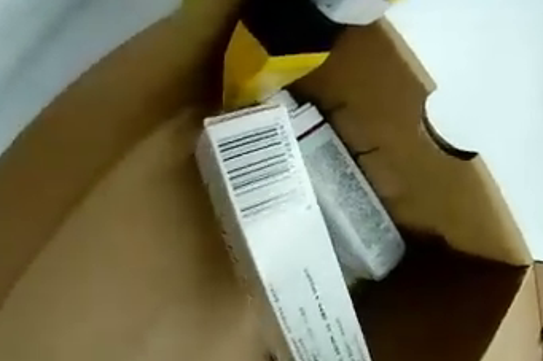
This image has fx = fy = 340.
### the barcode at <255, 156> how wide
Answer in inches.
0.9 inches

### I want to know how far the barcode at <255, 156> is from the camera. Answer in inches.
4.0 inches

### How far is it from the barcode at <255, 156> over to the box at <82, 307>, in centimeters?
11.3 centimeters

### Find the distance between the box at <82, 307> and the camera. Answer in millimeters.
126 millimeters

